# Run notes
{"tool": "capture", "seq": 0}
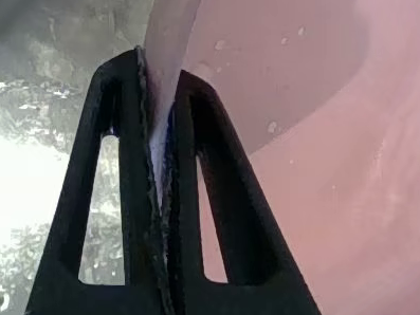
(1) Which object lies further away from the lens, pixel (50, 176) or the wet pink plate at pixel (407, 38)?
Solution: Farther: pixel (50, 176)
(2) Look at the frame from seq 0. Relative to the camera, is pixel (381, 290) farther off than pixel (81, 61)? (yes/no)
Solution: No.
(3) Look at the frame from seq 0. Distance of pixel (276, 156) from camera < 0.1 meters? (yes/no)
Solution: No.
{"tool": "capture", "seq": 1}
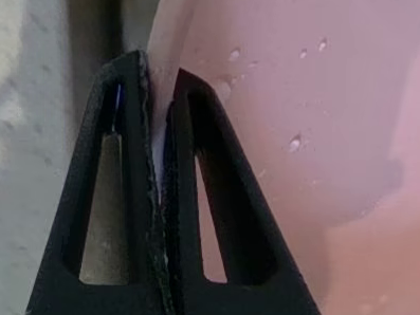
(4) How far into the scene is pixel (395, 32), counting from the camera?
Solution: 0.184 meters, roughly.
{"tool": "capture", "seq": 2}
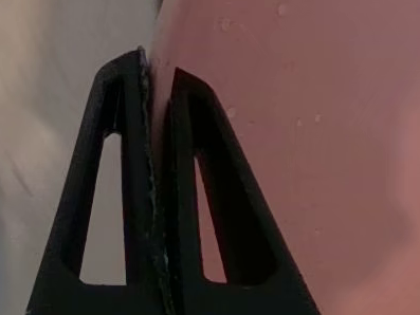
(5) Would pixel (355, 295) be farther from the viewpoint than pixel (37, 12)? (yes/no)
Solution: No.
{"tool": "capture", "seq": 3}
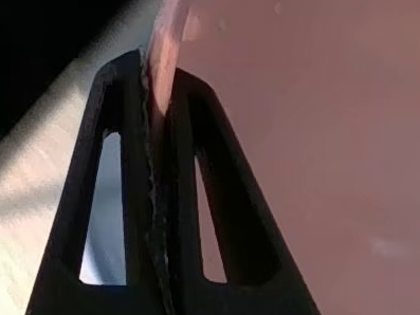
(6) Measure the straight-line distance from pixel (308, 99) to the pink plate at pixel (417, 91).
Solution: About 0.040 meters apart.
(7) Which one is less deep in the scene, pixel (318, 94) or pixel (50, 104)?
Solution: The nearer one is pixel (318, 94).
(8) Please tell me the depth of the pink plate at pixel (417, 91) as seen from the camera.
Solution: That's 0.198 meters.
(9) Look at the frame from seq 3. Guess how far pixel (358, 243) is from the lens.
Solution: 0.190 meters.
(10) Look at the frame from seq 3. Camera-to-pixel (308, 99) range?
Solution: 0.174 meters, roughly.
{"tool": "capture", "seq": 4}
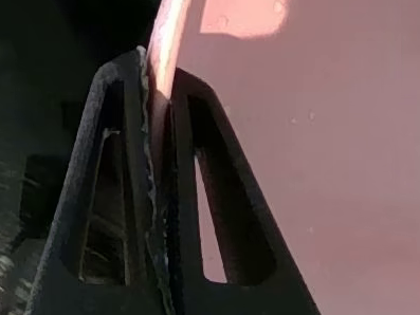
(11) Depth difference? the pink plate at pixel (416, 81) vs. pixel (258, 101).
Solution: Around 0.033 meters, I think.
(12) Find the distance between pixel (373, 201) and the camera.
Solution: 0.200 meters.
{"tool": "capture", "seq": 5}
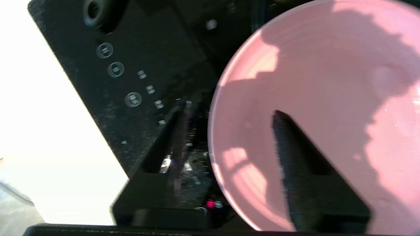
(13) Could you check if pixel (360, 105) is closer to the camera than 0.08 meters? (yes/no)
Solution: No.
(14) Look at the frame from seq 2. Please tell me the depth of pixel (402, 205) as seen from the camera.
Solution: Its depth is about 0.197 meters.
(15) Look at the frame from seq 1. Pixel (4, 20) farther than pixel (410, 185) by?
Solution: Close to 0.054 meters.
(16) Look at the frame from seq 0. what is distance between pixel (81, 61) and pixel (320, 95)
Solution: Estimated: 0.244 meters.
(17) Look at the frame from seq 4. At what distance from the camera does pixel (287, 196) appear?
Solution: It's about 0.181 meters away.
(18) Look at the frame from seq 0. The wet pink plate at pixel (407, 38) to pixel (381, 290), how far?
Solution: Around 0.073 meters.
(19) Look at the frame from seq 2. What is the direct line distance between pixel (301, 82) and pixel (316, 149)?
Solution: Close to 0.018 meters.
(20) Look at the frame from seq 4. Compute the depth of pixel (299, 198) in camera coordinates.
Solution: It's about 0.184 meters away.
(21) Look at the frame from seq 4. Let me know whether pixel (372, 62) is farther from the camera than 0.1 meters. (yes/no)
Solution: Yes.
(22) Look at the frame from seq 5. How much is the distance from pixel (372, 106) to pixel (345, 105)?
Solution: About 0.022 meters.
